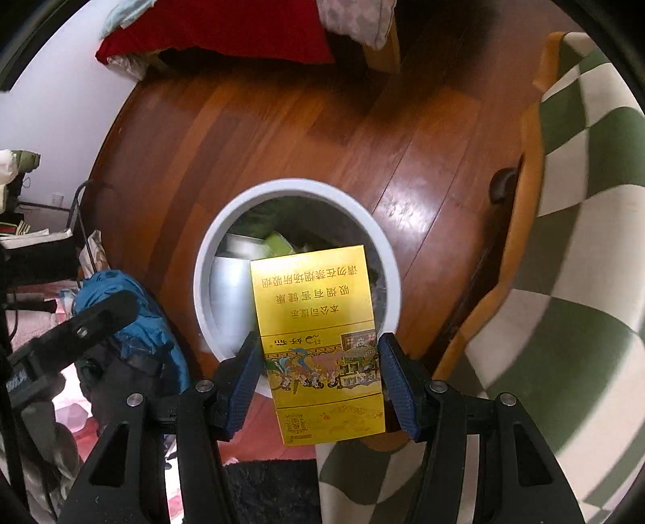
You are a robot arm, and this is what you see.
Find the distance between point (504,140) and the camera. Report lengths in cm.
40.0 centimeters
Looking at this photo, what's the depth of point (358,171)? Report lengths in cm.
51.3 centimeters
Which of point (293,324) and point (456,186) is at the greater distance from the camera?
Point (456,186)
